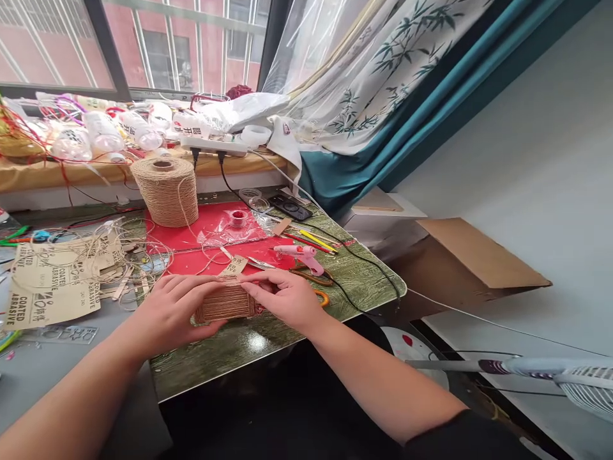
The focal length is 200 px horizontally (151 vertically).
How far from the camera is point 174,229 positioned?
0.456m

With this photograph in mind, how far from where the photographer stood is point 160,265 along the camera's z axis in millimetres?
377

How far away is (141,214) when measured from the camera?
1.541 feet

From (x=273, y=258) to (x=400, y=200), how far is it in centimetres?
79.0

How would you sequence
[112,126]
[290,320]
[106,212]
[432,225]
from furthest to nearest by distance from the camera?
[432,225] → [106,212] → [112,126] → [290,320]

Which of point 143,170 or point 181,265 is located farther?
point 181,265

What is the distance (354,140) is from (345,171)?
0.401 feet

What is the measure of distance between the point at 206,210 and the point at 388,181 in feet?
2.815

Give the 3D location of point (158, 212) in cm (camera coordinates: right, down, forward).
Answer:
(-35.1, -5.6, 41.5)

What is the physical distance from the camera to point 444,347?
3.970ft

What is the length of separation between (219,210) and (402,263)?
948mm

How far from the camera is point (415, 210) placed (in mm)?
1025

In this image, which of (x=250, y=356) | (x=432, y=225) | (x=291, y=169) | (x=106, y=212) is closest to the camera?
(x=250, y=356)

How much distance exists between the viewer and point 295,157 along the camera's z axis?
0.633 meters

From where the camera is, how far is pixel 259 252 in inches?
19.33

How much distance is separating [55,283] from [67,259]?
0.067 m

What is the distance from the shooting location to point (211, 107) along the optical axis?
0.598 metres

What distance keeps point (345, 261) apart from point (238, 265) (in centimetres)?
28.0

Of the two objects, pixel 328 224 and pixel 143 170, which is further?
pixel 328 224

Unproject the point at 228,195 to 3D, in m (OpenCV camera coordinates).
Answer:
(-0.257, -0.152, 0.637)

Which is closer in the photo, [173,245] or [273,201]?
[173,245]

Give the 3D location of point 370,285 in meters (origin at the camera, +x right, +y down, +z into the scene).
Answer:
(0.145, 0.176, 0.535)

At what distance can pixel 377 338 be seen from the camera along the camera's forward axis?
0.579 m
